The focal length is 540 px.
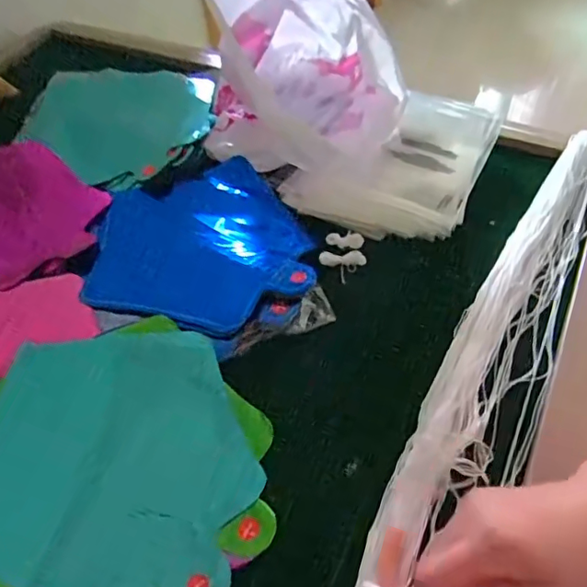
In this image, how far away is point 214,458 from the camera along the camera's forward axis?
43.2cm

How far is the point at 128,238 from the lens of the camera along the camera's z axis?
59.2cm

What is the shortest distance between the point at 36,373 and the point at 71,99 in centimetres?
46.7

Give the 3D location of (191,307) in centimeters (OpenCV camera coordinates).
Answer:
(-9.6, 1.4, 52.2)

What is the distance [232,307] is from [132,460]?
0.527 feet

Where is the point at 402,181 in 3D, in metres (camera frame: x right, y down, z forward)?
(0.122, -0.125, 0.600)

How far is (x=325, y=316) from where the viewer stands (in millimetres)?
523

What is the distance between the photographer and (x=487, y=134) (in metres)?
0.616

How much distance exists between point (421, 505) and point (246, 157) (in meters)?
0.432

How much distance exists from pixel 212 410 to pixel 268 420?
0.158 feet

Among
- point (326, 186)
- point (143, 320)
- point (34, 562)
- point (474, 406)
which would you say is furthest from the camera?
point (326, 186)

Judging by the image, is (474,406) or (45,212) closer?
(474,406)

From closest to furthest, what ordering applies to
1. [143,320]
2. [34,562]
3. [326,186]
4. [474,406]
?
[34,562]
[474,406]
[143,320]
[326,186]

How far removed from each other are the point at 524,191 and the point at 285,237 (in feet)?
0.909

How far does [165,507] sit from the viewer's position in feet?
1.335

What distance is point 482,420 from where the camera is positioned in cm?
43.3

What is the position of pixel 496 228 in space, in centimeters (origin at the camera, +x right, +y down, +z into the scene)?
(22.2, -7.1, 58.1)

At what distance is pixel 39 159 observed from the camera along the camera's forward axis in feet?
2.204

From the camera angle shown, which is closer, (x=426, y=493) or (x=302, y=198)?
(x=426, y=493)

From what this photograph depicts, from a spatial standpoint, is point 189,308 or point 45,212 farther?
point 45,212

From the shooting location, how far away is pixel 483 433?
0.422 meters

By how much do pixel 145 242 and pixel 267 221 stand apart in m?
0.131

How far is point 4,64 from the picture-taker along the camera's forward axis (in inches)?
33.65
